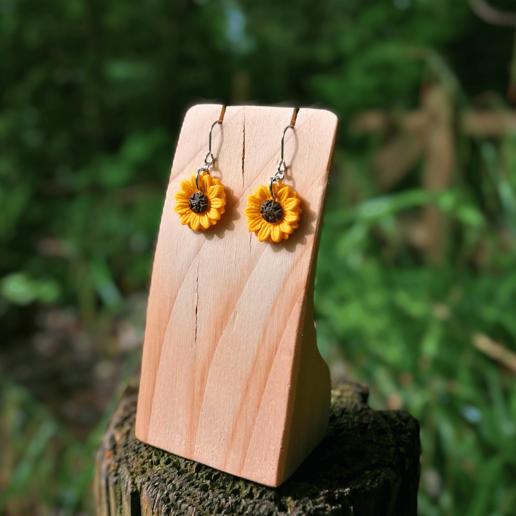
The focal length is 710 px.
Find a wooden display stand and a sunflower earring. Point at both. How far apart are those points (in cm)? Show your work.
Wooden display stand: pixel (239, 303), depth: about 19.7 cm
Sunflower earring: pixel (273, 207), depth: about 19.0 cm
Offset across the image: about 2.8 cm
Depth offset = 19.7 - 19.0 = 0.7 cm
Distance = sqrt(offset across the image^2 + depth offset^2) = sqrt(2.8^2 + 0.7^2) = 2.9 cm
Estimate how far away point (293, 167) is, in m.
0.20
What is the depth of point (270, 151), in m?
0.20
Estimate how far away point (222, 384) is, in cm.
19.9
